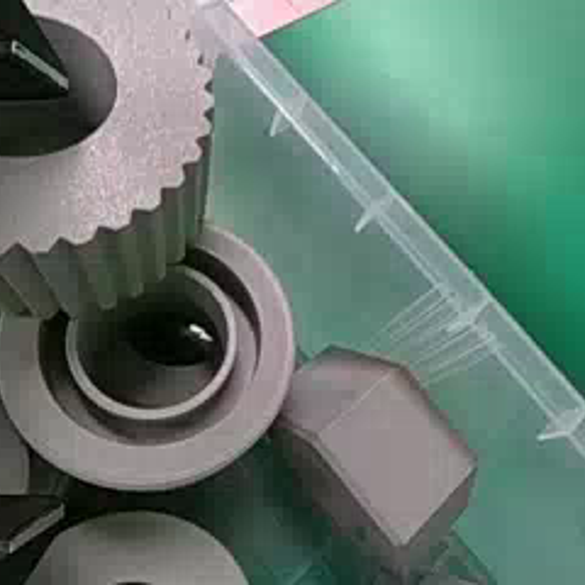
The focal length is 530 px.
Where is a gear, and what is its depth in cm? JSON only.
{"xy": [47, 193], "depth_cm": 13.8}
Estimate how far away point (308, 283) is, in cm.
24.6
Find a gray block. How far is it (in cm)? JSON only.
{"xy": [381, 457], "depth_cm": 19.7}
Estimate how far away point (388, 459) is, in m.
0.198
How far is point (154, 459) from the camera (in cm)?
16.7
